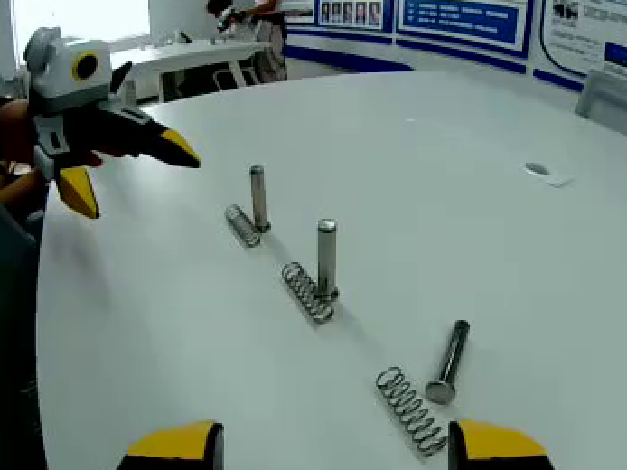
Q1. From this vantage point, how far off is the surface at <512, 378>? (in centimetres)
A1. 19.5 centimetres

Q2. From this vantage point, how far off is the surface at <302, 100>? (in centimetres)
A2. 74.9 centimetres

Q3. From this vantage point, how far off is the surface at <589, 362>? (in centimetres)
A3. 19.6 centimetres

Q4. From this vantage point, how far off is the surface at <53, 389>? (in centimetres)
A4. 18.7 centimetres

Q5. From this vantage point, how far off is the surface at <150, 29>? (in centimetres)
A5. 357.4 centimetres

Q6. From this vantage point, how far off is the surface at <145, 65>? (in centimetres)
A6. 187.9 centimetres

Q7. depth of the surface at <74, 290>
(in centimetres)
A7. 26.7 centimetres

